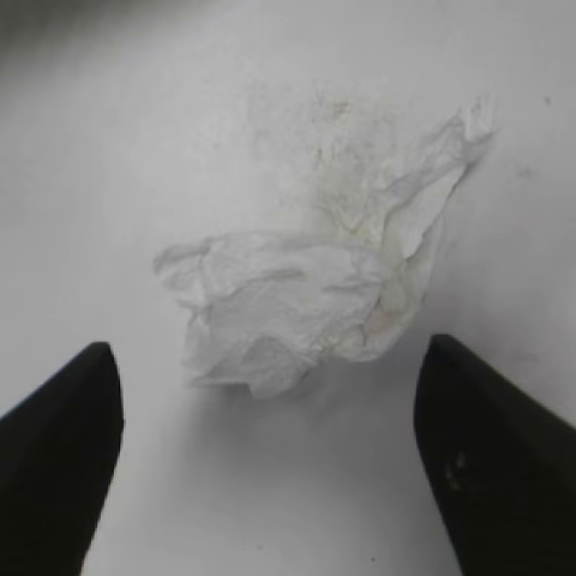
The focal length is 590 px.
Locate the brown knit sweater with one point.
There isn't a brown knit sweater in this view.
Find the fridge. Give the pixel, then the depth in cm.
This photo doesn't show any fridge.
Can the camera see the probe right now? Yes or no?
no
How far is it, along the gripper's heading, from the fingertips to the wad seen at (310, 294)?
6 centimetres
